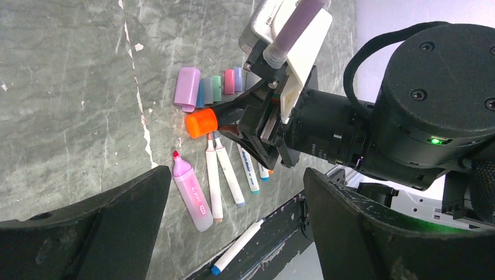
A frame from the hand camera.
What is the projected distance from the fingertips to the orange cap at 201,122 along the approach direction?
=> Approximately 4.2 inches.
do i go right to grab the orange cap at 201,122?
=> no
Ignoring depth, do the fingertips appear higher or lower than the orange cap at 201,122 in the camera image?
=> Lower.
